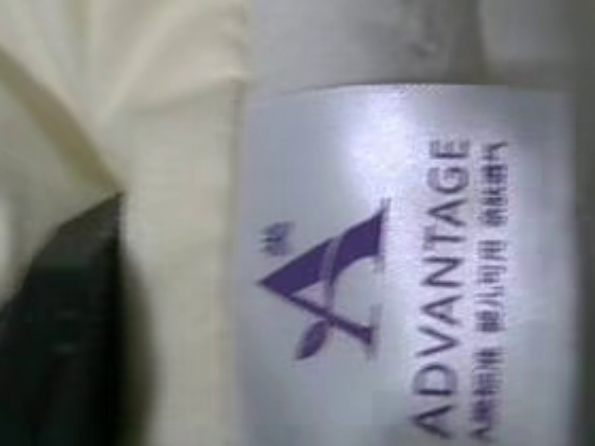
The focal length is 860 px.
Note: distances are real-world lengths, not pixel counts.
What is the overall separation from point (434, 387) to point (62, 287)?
37 mm

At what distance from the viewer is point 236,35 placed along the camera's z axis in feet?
0.306

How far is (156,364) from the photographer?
8.8cm

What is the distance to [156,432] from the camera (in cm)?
8.7

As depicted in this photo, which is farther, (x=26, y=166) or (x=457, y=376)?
(x=26, y=166)

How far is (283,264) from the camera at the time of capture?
0.083 metres

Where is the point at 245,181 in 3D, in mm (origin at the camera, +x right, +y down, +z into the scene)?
(-5, -4, 86)

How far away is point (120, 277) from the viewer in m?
0.092

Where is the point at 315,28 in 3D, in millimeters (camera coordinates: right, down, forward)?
(2, -20, 89)

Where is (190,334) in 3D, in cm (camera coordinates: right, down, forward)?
(-1.1, 1.1, 8.7)

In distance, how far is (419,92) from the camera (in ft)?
0.270

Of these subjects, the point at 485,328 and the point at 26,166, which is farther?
the point at 26,166

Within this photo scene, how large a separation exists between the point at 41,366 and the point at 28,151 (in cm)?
3.8

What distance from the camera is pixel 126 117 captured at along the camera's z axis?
10.2cm

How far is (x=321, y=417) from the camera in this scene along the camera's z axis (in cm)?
8.1

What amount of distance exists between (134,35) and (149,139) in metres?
0.015

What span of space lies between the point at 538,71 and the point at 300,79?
0.086 ft

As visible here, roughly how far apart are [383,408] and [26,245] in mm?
46

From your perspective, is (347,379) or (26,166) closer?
(347,379)

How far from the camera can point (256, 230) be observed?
84 mm
